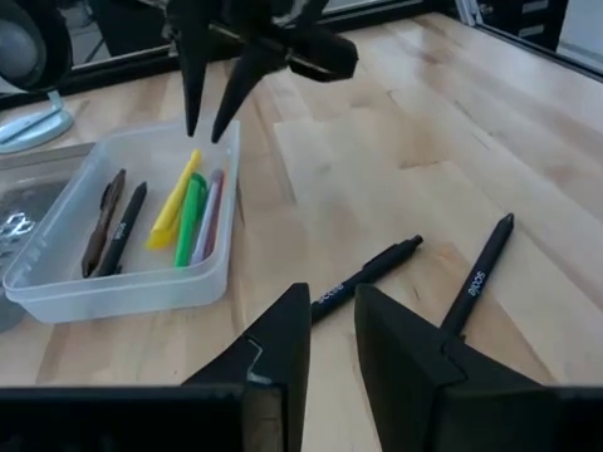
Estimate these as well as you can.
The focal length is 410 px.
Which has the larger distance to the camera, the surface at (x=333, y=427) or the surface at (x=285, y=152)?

That's the surface at (x=285, y=152).

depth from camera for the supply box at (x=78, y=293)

I'd estimate 24.4 cm.

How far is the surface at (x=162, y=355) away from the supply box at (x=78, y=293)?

6.5 cm

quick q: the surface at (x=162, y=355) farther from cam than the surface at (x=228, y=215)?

no

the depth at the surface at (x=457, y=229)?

It's roughly 27.6 cm from the lens.

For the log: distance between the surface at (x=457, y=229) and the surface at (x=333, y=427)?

Around 15.4 cm.

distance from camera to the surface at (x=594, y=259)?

I'd say 24.2 cm.

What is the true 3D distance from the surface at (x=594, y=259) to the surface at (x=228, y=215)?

23.2 cm or so.

